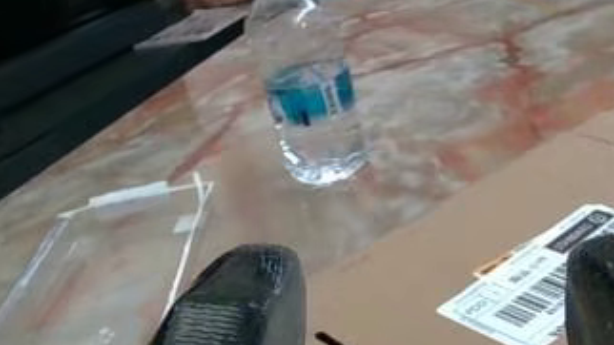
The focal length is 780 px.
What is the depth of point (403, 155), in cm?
48.5
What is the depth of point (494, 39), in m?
0.660
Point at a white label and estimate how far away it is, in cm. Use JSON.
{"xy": [511, 305], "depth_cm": 29.5}
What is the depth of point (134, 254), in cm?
43.8
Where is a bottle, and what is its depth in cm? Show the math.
Pixel: (290, 29)
Endpoints: (261, 76), (342, 53)
Apparent size = √((342 − 261)² + (76 − 53)²) = 84 px
True size ≈ 4.8 cm
Distance = focal length × true size ÷ apparent size = 780 × 4.8 ÷ 84 = 44.6 cm
